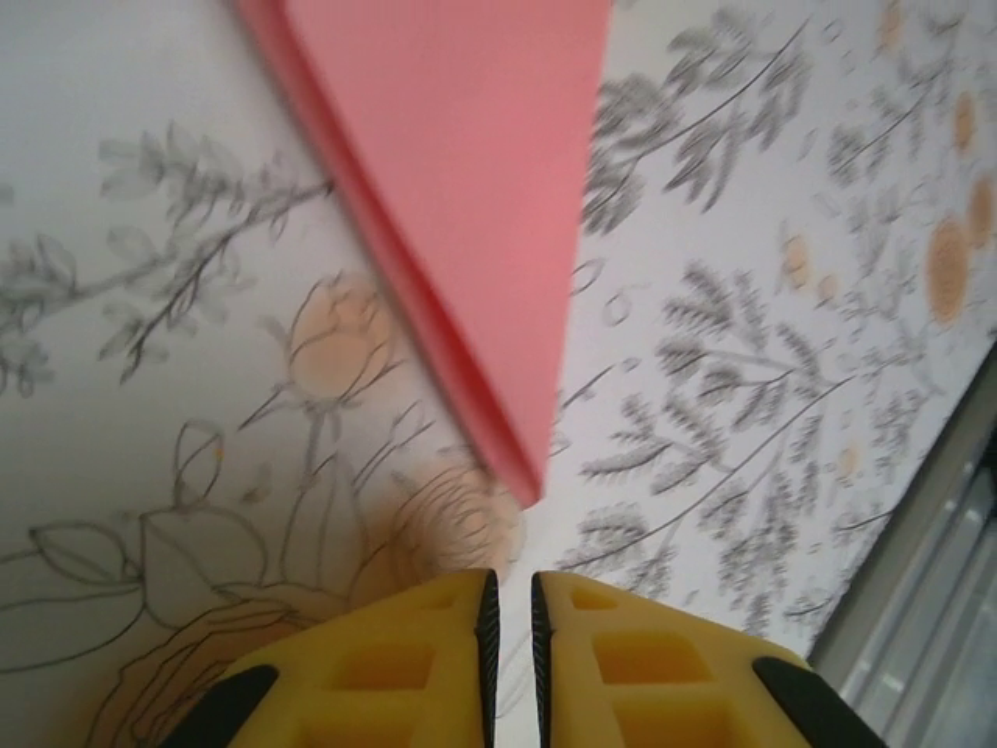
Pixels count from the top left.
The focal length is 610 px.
1. Need to know: does aligning with the thin salmon-pink paper sheet at (x=444, y=109) require a leftward move of the jaws?
yes
2. remaining end effector advance to the thin salmon-pink paper sheet at (x=444, y=109)?
approx. 35 millimeters
